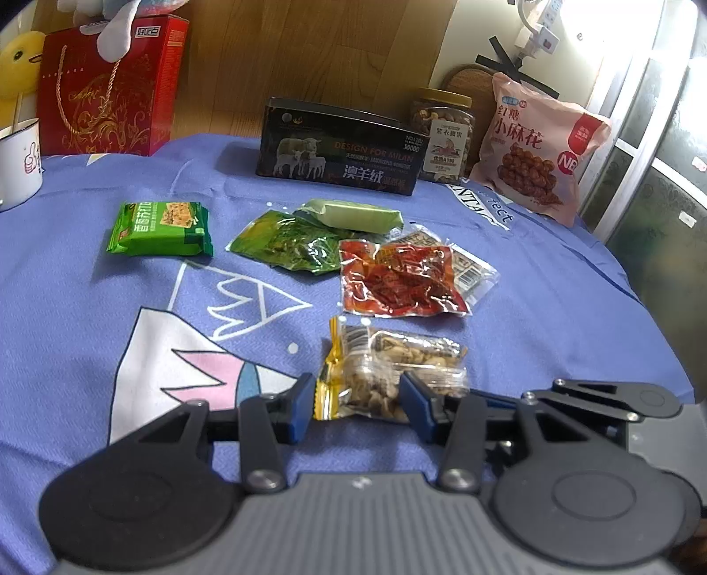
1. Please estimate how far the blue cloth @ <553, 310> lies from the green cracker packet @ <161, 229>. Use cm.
Roughly 34.9 centimeters in a straight line.
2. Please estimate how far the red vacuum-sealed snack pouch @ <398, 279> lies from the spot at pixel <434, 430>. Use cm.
Roughly 15.1 centimeters in a straight line.
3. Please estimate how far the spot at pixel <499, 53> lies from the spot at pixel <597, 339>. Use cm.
Roughly 52.9 centimeters in a straight line.
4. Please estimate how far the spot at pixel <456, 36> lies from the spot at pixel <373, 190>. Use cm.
Roughly 36.2 centimeters in a straight line.
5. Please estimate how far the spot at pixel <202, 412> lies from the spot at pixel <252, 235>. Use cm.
Roughly 18.0 centimeters in a straight line.
